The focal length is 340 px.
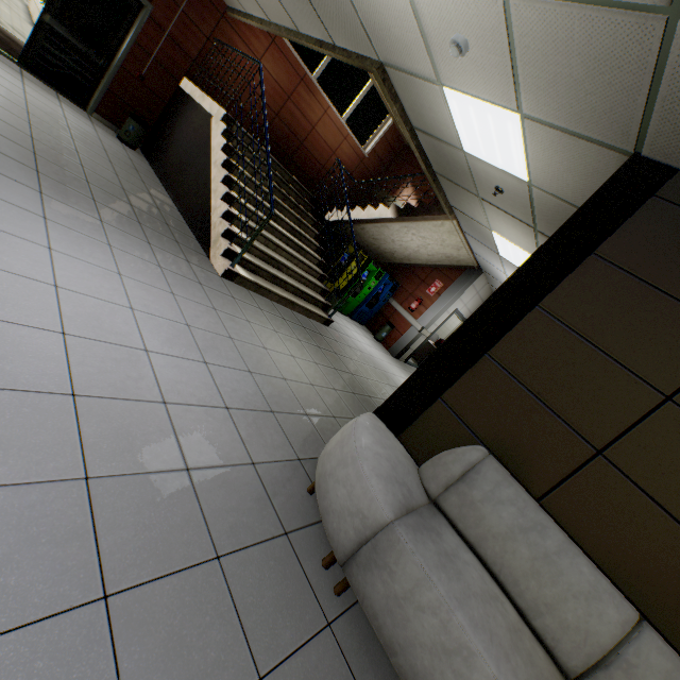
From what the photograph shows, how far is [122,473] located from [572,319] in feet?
9.49

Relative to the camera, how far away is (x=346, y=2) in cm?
351

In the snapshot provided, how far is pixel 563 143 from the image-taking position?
9.32 feet

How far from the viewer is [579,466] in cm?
218

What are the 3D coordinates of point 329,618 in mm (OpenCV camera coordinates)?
(-54, 1495, 1822)

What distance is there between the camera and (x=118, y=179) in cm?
490

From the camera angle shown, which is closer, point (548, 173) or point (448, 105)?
point (548, 173)

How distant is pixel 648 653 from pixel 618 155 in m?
3.09

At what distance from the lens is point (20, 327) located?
6.13 feet

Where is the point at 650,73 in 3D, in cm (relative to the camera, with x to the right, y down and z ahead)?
(172, -147, 188)

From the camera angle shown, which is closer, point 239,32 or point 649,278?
point 649,278

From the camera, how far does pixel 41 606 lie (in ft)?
3.66

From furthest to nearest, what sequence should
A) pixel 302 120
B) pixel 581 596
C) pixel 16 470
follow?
1. pixel 302 120
2. pixel 581 596
3. pixel 16 470

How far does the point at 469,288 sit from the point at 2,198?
911 cm

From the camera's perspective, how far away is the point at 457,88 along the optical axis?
3307mm

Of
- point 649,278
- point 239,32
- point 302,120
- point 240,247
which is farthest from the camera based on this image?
point 302,120

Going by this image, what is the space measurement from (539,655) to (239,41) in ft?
32.9

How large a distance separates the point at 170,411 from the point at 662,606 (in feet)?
9.91

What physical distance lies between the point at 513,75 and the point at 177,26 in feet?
23.1

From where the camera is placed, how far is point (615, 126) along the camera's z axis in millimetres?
2330

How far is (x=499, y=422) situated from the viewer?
248 cm

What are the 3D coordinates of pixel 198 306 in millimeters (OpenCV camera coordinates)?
(-1487, -351, 3564)

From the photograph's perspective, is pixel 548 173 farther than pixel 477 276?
No
